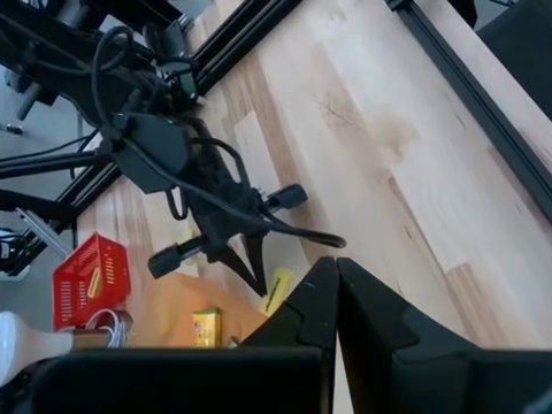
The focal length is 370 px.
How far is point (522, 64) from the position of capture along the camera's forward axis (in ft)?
2.126

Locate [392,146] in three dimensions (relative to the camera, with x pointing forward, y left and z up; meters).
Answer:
(0.397, -0.127, 0.065)

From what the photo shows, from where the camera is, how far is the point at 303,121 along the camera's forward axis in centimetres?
48.8

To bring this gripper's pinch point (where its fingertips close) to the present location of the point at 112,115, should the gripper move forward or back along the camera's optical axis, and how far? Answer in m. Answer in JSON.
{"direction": "forward", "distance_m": 0.221}

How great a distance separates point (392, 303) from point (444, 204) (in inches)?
12.15

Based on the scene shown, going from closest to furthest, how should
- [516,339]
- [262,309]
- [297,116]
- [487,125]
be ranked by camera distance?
[516,339], [487,125], [262,309], [297,116]

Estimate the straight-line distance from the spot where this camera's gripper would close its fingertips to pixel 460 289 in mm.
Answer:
264

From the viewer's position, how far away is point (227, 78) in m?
0.612

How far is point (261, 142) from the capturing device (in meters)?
0.527

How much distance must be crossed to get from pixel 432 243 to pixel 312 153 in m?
0.188

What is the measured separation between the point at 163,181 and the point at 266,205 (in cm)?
12.0

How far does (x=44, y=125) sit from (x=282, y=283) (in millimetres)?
3561

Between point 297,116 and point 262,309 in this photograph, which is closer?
point 262,309

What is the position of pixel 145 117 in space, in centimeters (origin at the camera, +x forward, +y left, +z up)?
(31.5, 10.7, 7.4)

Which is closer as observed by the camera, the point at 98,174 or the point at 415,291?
the point at 415,291

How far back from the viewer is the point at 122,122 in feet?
1.036

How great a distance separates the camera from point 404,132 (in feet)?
1.286

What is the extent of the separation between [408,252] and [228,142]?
1.071 ft

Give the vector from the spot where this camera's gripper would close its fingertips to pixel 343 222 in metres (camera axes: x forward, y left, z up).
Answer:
(0.305, -0.058, 0.001)

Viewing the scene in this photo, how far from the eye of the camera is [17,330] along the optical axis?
1.597ft

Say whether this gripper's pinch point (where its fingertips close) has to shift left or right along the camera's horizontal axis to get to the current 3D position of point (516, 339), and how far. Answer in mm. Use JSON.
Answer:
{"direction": "right", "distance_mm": 176}

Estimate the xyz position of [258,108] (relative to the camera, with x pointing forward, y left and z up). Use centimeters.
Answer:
(54.8, 2.5, 14.3)

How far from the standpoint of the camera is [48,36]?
0.354 metres

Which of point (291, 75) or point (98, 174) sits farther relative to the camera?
point (98, 174)

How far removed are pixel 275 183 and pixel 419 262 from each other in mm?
215

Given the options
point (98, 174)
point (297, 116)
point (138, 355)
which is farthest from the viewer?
point (98, 174)

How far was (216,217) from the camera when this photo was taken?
1.216 ft
